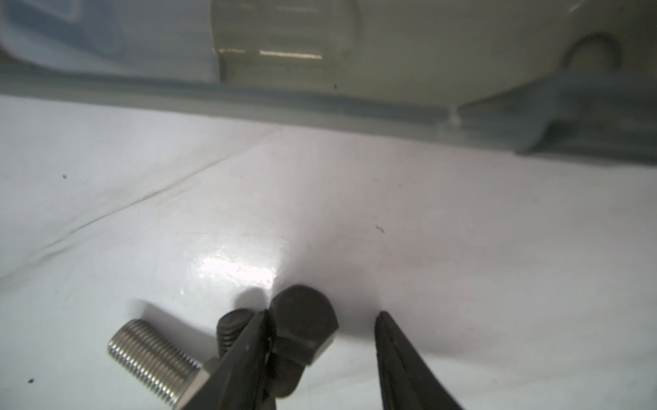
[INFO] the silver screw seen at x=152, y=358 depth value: 0.100 m
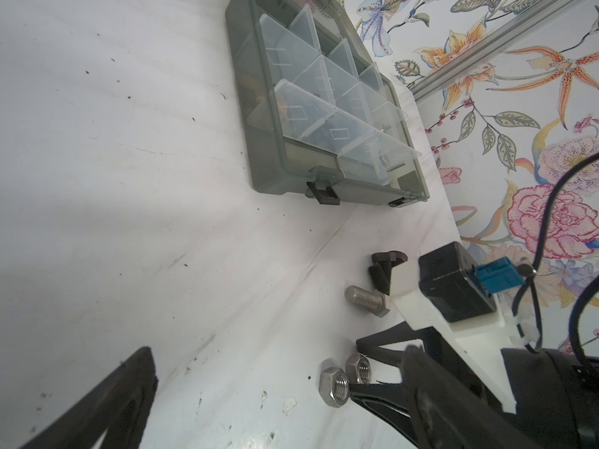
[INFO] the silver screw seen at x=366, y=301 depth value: 0.269 m
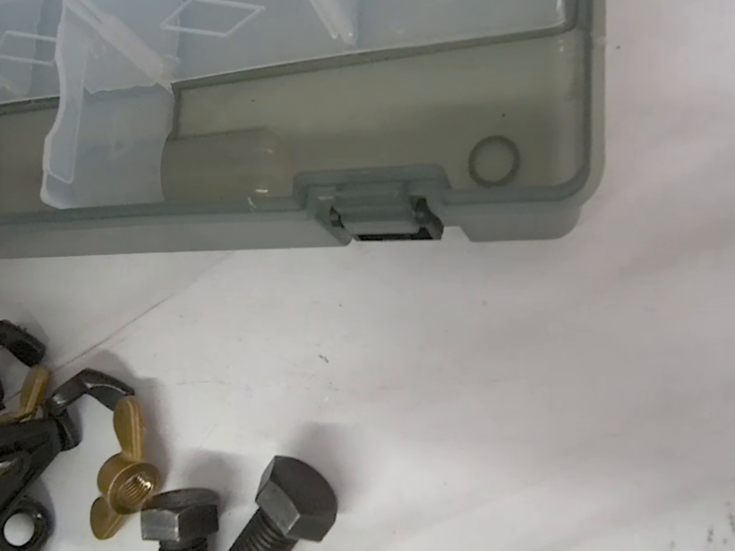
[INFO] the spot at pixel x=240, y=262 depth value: 0.215 m
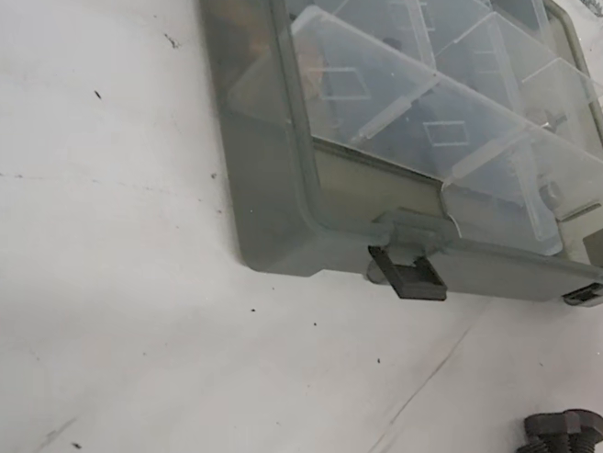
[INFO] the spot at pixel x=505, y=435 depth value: 0.296 m
